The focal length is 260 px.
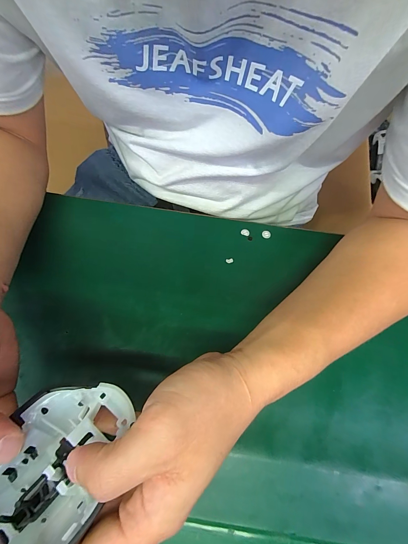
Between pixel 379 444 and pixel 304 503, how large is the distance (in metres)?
0.088

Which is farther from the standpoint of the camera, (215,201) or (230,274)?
(215,201)

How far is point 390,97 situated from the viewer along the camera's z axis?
19.1 centimetres

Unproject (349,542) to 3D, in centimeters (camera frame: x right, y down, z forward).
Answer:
(12.2, 22.6, 21.6)

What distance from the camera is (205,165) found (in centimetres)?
30.5

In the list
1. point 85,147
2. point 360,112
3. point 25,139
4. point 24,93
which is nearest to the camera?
point 360,112

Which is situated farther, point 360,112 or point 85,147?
point 85,147

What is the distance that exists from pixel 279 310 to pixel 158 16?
0.818 feet

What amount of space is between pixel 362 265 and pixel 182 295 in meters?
0.177

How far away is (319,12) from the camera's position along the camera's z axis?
0.520 feet

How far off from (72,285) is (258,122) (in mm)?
251

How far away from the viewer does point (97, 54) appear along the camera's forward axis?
0.224 m

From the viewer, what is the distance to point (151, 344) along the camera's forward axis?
267 mm

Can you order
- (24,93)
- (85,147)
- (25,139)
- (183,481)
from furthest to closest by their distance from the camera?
(85,147), (25,139), (24,93), (183,481)

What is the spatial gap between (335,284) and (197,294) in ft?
0.461

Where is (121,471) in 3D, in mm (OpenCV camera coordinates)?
(-39, 93, 121)

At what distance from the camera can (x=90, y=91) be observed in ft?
0.841

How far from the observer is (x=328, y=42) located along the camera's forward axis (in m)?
0.168

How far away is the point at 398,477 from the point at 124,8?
17.57 inches

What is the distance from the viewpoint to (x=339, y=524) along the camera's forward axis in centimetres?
21.8

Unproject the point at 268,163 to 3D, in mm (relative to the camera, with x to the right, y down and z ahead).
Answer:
(68, -115, 275)

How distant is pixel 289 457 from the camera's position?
0.233 metres

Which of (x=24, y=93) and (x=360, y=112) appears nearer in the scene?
(x=360, y=112)
